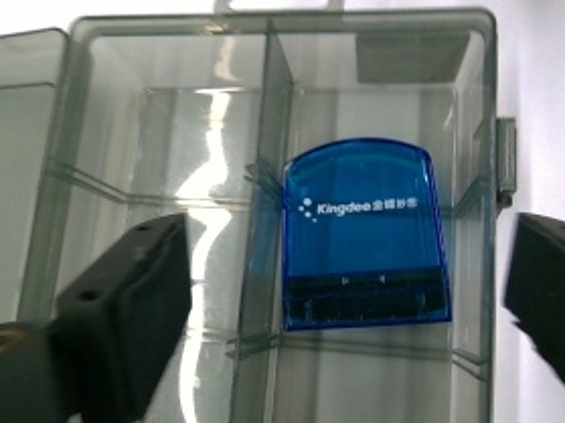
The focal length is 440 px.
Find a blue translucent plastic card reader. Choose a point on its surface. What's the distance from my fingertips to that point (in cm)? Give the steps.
Where the fingertips would meet: pixel (359, 266), depth ≈ 11.2 cm
Blue translucent plastic card reader: pixel (363, 235), depth ≈ 13.4 cm
Forward = object depth − fingertip depth = 13.4 − 11.2 = 2.2 cm
Right of the fingertips ≈ 0.3 cm
Down from the fingertips ≈ -0.8 cm
Distance = √(forward² + right² + down²) = √(2.2² + 0.3² + (-0.8)²) = 2.4 cm
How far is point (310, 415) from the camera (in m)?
0.148
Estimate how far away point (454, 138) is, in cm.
15.7
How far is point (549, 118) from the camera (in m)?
0.155
